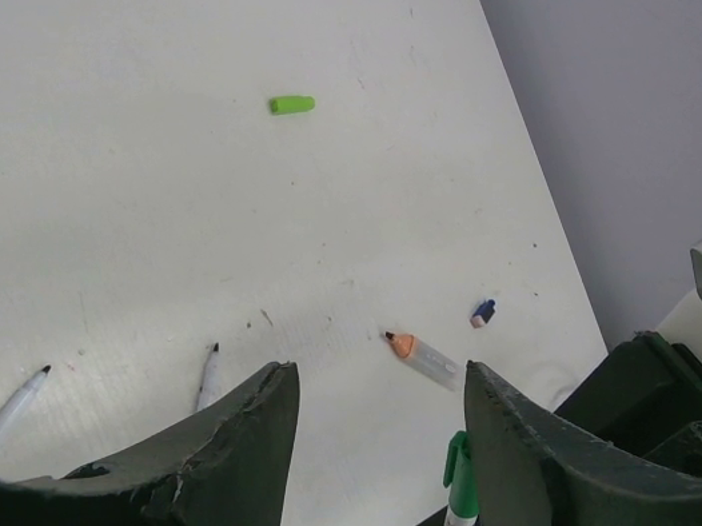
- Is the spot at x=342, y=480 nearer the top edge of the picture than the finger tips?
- no
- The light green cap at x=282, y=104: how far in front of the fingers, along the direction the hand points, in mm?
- 322 millimetres
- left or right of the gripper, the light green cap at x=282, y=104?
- left
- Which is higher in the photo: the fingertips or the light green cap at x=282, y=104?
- the light green cap at x=282, y=104
